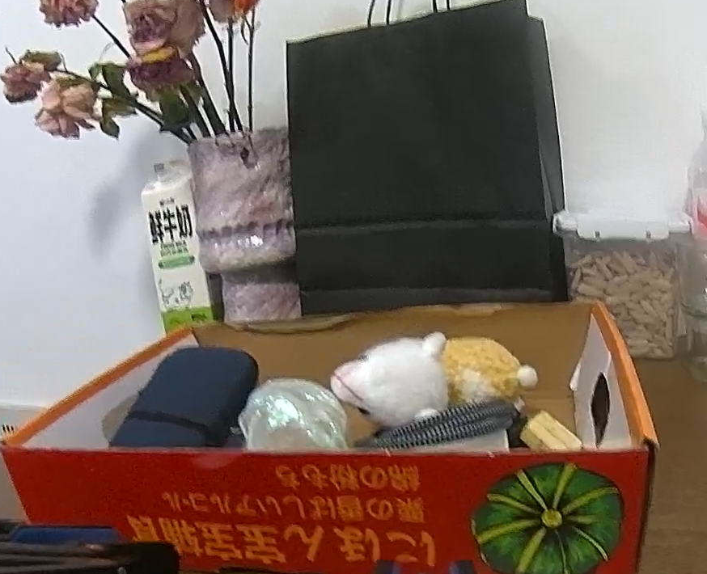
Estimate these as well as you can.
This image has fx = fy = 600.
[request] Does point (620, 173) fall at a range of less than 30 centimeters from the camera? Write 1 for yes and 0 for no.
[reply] 0
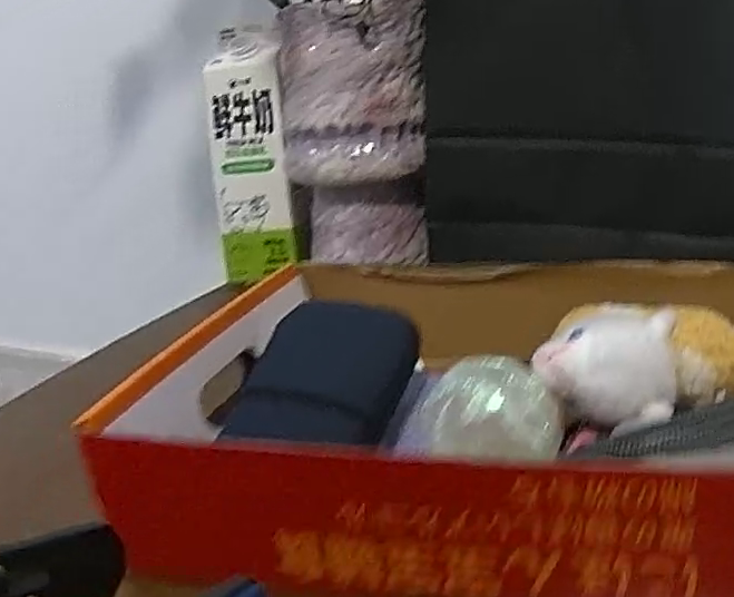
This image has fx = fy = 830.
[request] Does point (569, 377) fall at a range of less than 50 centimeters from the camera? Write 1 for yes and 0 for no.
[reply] 1
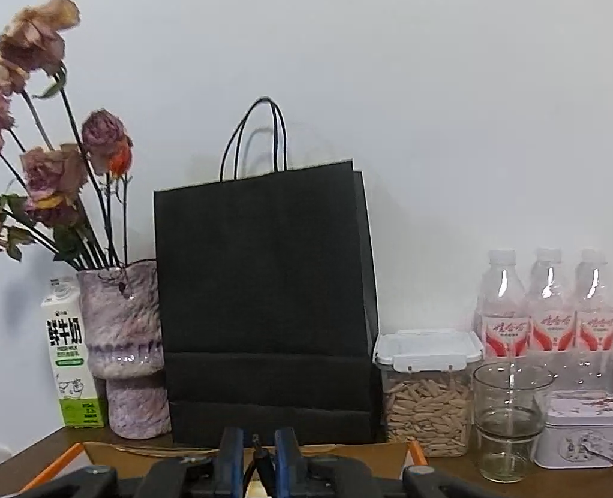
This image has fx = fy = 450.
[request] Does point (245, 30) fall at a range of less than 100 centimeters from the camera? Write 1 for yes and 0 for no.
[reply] 1
